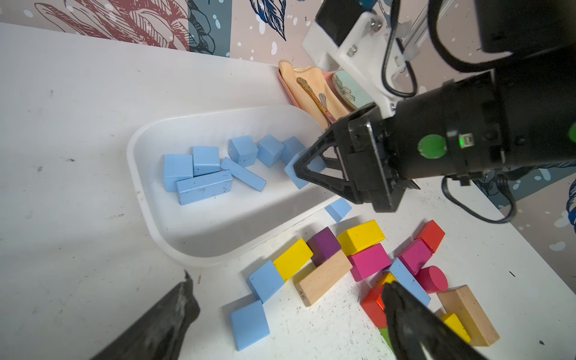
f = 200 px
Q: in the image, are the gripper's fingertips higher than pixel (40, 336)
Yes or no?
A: Yes
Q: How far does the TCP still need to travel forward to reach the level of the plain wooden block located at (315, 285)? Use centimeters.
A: 8.8 cm
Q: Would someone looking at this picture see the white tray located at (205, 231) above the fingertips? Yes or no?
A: Yes
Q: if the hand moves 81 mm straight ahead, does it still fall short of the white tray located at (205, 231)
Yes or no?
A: Yes
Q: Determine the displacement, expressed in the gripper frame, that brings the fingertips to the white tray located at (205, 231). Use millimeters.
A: 93 mm to the left, then 69 mm down, then 117 mm forward
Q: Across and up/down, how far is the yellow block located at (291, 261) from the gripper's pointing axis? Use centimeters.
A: 0.5 cm to the right, then 10.1 cm down
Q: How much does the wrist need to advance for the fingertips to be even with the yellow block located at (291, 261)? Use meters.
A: 0.105 m
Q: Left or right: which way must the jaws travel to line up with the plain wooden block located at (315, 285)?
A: Right
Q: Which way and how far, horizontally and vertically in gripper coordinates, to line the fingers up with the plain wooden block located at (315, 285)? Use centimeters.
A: 3.2 cm to the right, then 11.7 cm down
